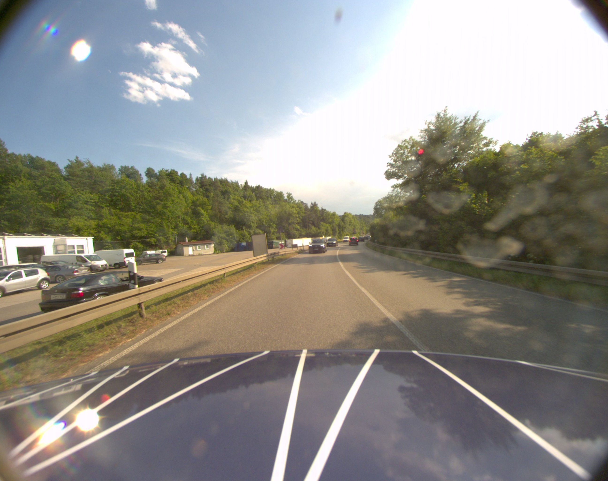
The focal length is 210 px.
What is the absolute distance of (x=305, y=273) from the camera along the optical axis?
10.7m

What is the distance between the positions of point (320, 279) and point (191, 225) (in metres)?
68.3

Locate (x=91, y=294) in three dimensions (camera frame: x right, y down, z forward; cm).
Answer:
(-756, 181, 756)

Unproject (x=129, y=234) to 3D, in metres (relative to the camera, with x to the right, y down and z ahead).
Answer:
(-43.81, -1.99, 53.36)

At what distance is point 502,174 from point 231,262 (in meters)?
26.3

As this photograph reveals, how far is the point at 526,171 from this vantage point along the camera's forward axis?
10314 mm

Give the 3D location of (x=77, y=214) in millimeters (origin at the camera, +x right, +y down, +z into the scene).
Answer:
(-53270, -6578, 49973)

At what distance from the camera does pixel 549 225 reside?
8.95 m

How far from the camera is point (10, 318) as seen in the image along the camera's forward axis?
27.6 feet

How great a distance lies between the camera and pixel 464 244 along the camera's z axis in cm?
1144

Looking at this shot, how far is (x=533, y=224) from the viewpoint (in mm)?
9103

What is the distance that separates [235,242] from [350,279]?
64028mm

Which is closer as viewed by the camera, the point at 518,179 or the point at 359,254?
the point at 518,179

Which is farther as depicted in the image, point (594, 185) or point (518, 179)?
point (518, 179)

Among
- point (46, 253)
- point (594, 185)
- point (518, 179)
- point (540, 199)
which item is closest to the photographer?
point (594, 185)

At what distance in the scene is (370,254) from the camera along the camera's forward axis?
20317 millimetres

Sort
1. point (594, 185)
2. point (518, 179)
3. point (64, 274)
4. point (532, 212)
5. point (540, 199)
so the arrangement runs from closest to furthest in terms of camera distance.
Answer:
point (594, 185), point (532, 212), point (540, 199), point (518, 179), point (64, 274)

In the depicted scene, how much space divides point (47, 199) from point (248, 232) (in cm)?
4676

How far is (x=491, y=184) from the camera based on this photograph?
13141mm

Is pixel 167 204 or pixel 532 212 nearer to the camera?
pixel 532 212

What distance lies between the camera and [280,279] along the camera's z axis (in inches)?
361

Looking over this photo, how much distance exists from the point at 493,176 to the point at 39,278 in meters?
29.4

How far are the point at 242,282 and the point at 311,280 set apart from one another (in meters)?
2.80
